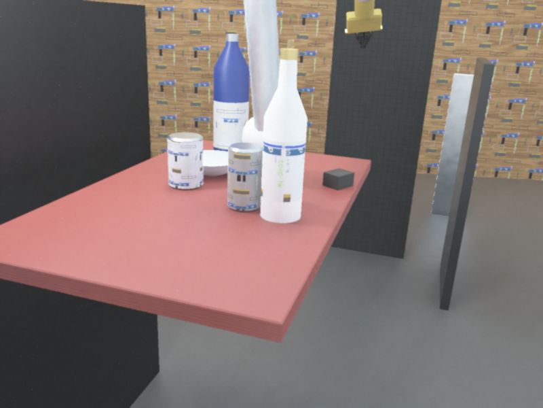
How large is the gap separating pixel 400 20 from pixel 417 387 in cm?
171.8

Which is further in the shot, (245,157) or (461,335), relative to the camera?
(461,335)

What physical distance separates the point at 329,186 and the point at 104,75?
2.197 feet

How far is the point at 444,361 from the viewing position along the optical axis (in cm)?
201.1

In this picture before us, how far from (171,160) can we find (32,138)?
328mm

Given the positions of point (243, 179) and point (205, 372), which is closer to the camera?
point (243, 179)

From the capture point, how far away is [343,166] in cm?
129.8

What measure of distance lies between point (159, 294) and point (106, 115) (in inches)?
32.59

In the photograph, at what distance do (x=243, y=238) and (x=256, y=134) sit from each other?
0.31 meters

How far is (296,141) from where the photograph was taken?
0.87 m

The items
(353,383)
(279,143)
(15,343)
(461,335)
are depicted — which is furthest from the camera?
(461,335)

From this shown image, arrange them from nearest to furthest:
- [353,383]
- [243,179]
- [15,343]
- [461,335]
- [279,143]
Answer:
[279,143] → [243,179] → [15,343] → [353,383] → [461,335]

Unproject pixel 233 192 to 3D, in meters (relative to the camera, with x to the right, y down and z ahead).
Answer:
(-0.071, -0.021, 0.943)

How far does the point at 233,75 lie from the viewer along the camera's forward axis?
1.18m

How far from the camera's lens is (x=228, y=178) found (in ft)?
3.12

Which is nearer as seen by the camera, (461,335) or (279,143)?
(279,143)

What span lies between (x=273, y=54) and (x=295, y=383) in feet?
4.23

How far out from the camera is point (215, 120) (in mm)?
1239

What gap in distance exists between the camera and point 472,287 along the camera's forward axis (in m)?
2.60

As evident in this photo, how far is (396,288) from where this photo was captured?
255.5 cm

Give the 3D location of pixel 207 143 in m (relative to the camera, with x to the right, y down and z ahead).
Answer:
(-0.189, -0.179, 1.473)

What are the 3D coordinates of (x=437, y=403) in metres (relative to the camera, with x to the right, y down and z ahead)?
(0.591, 0.710, 1.783)

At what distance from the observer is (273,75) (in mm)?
1010
